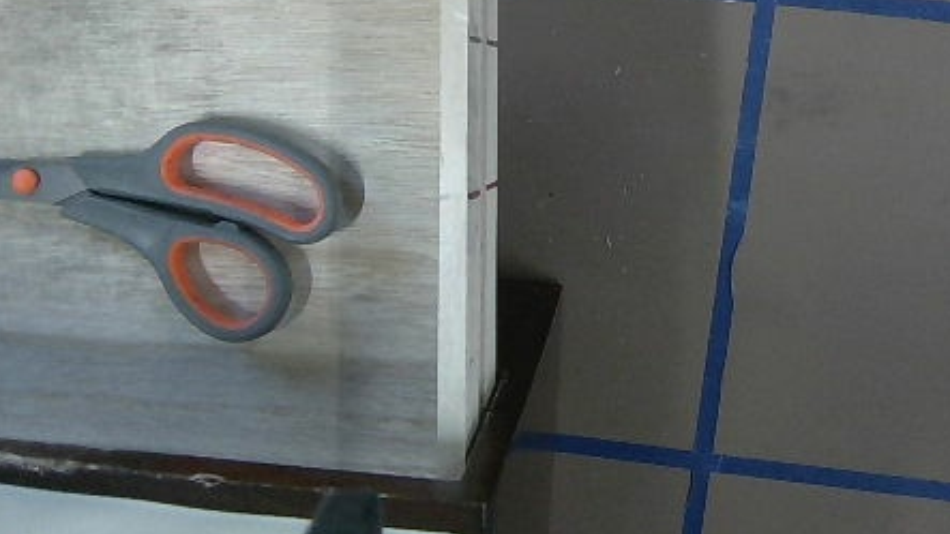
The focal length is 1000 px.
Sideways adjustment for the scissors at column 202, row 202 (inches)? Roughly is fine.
6 in to the left
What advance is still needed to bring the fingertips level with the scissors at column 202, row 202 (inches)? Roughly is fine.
8 in
